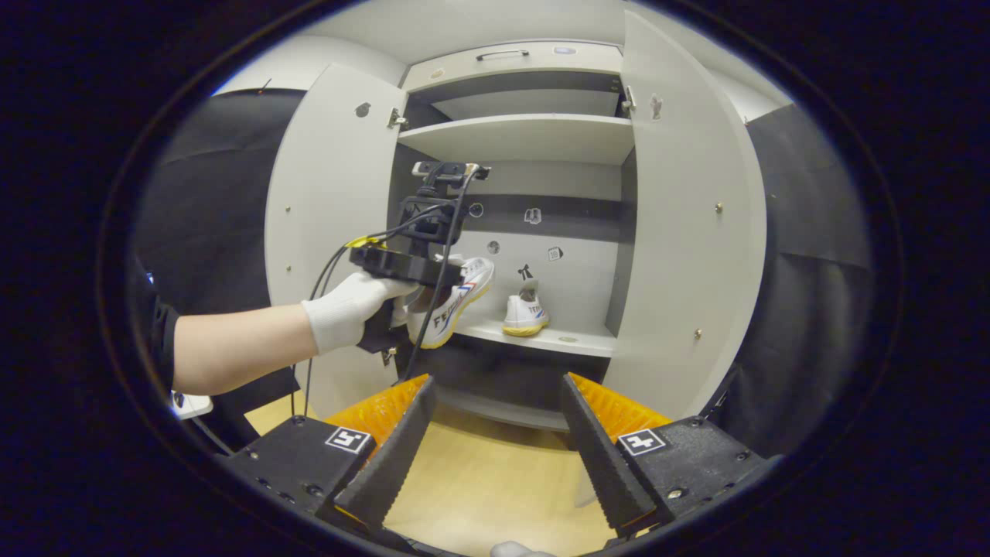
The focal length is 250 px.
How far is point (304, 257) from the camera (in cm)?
28.9
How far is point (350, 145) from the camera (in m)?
0.31
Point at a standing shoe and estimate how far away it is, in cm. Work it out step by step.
Location: (526, 314)
Endpoints: (505, 316), (541, 304)
Apparent span = sqrt((541 - 505)^2 + (316 - 304)^2) = 38 px
Physical span ≈ 7.2 cm
Distance = focal length * physical span / apparent span = 250 * 7.2 / 38 = 47.4 cm
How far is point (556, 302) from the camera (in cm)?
65.2
